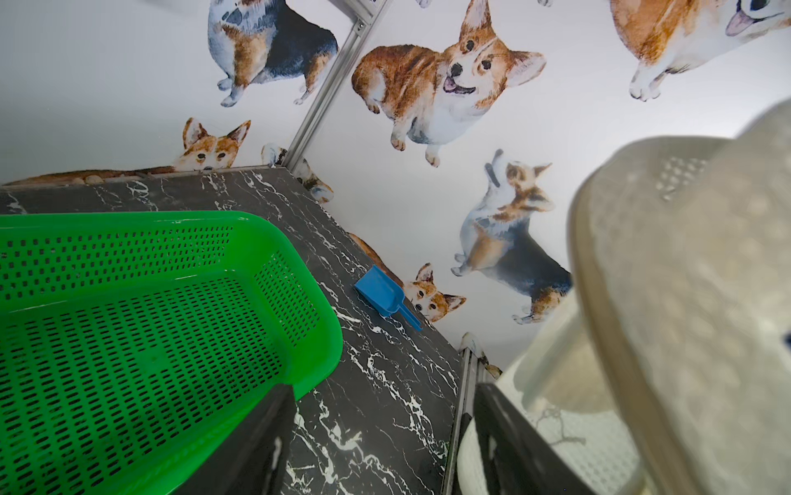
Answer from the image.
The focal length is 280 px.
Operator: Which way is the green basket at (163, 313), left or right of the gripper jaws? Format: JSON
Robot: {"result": "left"}
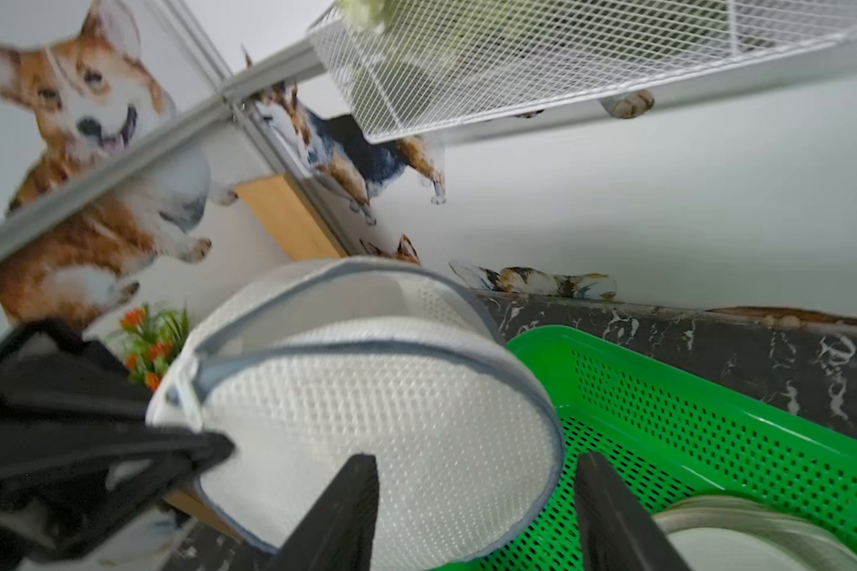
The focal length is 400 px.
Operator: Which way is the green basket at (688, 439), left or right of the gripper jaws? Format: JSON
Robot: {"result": "right"}
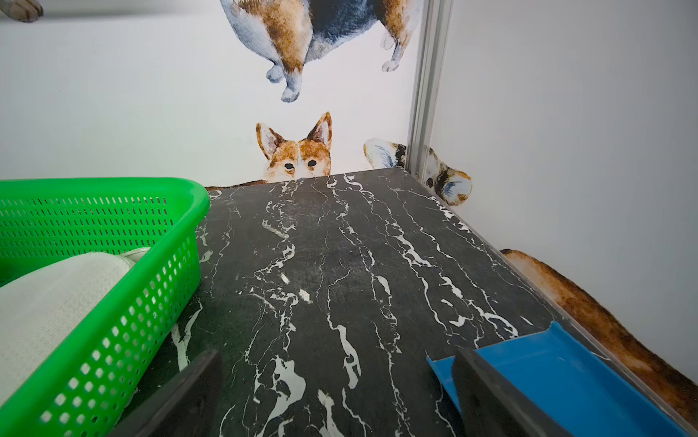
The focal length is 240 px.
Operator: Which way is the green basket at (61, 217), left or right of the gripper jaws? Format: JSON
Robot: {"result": "left"}
